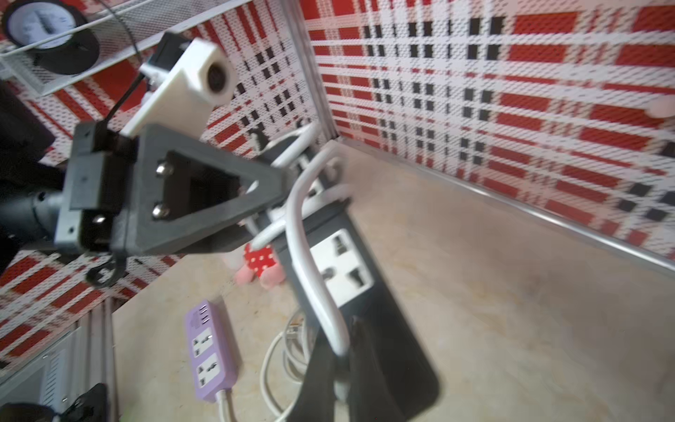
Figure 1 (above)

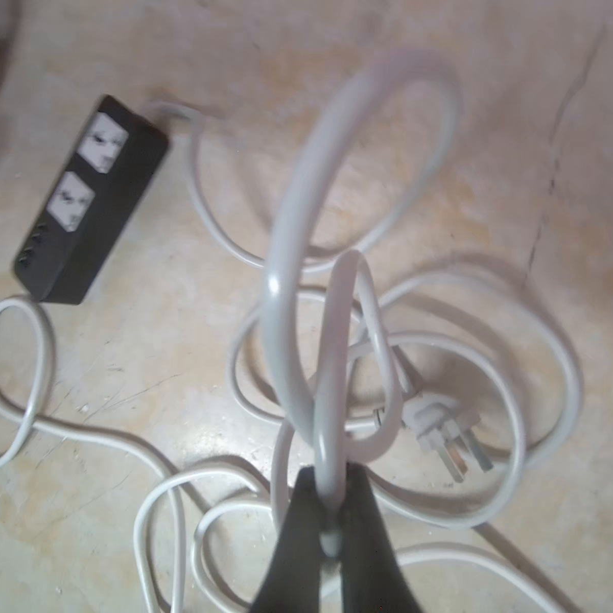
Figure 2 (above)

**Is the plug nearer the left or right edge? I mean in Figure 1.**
left

